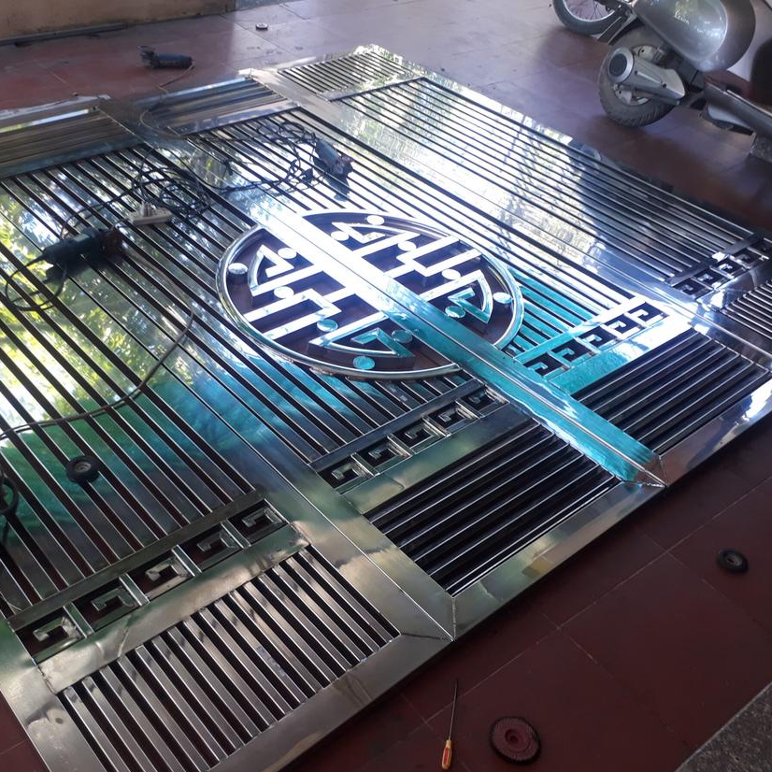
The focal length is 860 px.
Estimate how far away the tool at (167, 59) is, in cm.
426.0
